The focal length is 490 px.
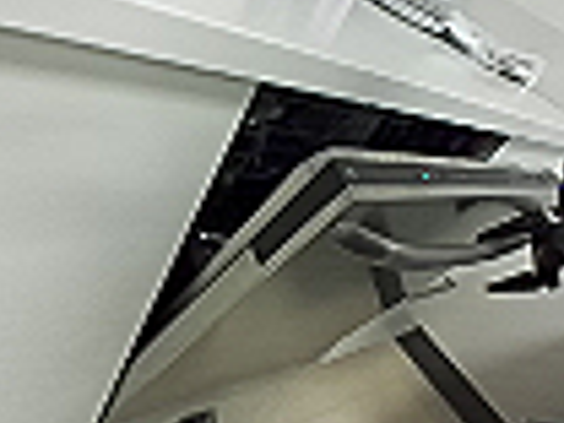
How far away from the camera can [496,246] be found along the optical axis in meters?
0.705

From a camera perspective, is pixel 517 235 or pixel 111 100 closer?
pixel 111 100

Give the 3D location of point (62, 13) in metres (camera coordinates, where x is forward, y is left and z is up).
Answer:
(0.296, 0.130, 0.118)

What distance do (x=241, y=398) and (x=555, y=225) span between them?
870 mm

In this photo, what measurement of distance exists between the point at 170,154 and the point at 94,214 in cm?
9.8

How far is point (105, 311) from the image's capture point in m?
0.619

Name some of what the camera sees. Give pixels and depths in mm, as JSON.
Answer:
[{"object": "dishwasher", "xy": [279, 252], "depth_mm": 538}]

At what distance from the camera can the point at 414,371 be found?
5.418ft

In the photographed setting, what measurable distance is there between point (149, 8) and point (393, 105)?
0.302 m

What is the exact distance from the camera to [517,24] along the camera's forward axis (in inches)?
53.99

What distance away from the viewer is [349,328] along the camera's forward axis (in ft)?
4.023

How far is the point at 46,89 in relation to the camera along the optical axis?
370 millimetres

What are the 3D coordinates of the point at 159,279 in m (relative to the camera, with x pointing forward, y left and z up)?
(0.619, 0.153, -0.085)

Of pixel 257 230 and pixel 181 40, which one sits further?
pixel 257 230

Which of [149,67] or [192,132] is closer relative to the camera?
[149,67]

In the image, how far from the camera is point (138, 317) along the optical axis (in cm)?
66.3

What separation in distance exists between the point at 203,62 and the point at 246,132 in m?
0.146

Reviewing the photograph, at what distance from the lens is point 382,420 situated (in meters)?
1.408
